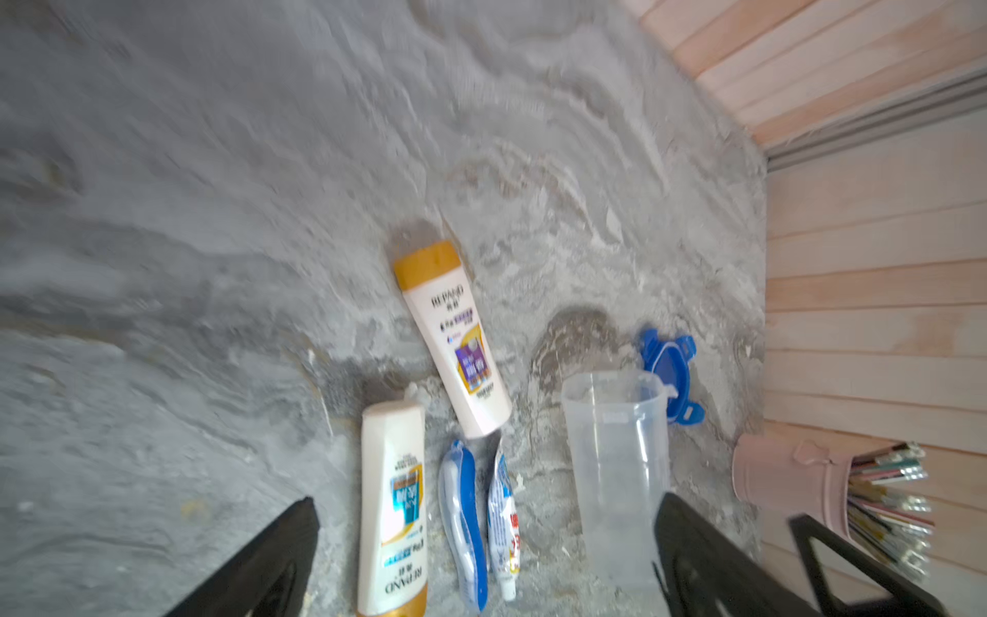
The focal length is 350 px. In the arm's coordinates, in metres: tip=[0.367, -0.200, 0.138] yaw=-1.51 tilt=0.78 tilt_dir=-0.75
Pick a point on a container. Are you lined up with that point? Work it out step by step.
Container: at (433, 281)
Where the gripper would land if it went straight down: (365, 423)
Offset right in the picture ~ 0.038 m
Offset up in the picture ~ 0.074 m
Picture right, in the arm's axes = (cos(yaw), sin(yaw)) = (cos(-1.51), sin(-1.51)) = (0.061, -0.998)
Picture up, in the arm's axes = (-sin(yaw), cos(yaw)) = (0.998, 0.061)
Move = offset right * picture right + offset up * picture up = 0.038 * (0.061, -0.998) + 0.074 * (0.998, 0.061) = (0.076, -0.033) m
Goal = tip + move = (0.367, -0.200) + (0.076, -0.033) = (0.443, -0.233) m
Distance to move = sqrt(0.076**2 + (-0.033)**2) = 0.083 m
Lined up (within 0.02 m)? 0.083 >= 0.02, so no
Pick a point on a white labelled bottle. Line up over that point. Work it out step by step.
White labelled bottle: at (392, 590)
Where the gripper would land if it went straight down: (365, 423)
Offset right in the picture ~ 0.016 m
Offset up in the picture ~ -0.087 m
Picture right, in the arm's axes = (cos(yaw), sin(yaw)) = (cos(-1.51), sin(-1.51)) = (0.061, -0.998)
Picture up, in the arm's axes = (-sin(yaw), cos(yaw)) = (0.998, 0.061)
Move = offset right * picture right + offset up * picture up = 0.016 * (0.061, -0.998) + (-0.087) * (0.998, 0.061) = (-0.086, -0.021) m
Goal = tip + move = (0.367, -0.200) + (-0.086, -0.021) = (0.281, -0.221) m
Distance to move = sqrt((-0.086)**2 + (-0.021)**2) = 0.089 m
Lined up to begin with (within 0.02 m)? 0.089 >= 0.02, so no
